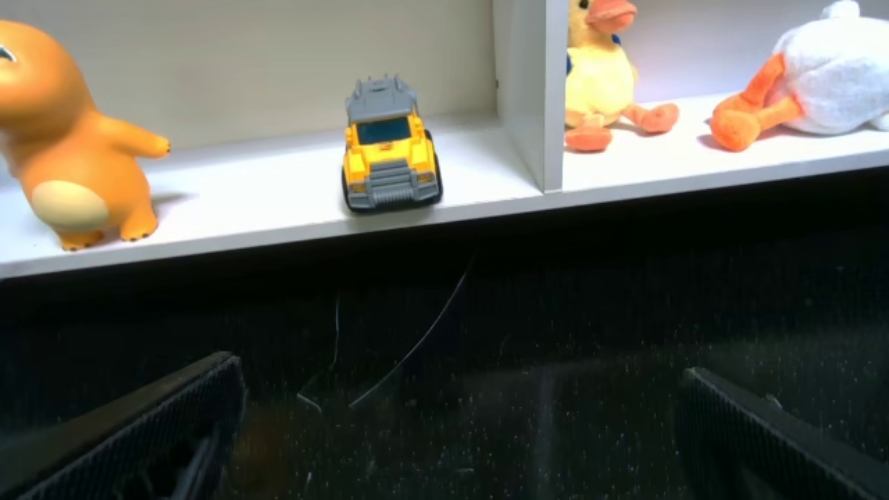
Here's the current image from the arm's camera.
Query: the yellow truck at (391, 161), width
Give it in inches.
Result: Around 2.1 inches across.
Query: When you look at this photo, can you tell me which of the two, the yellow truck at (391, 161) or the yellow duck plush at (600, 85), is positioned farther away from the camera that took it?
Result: The yellow duck plush, by depth.
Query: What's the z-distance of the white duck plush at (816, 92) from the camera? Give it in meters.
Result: Maybe 0.294 meters.
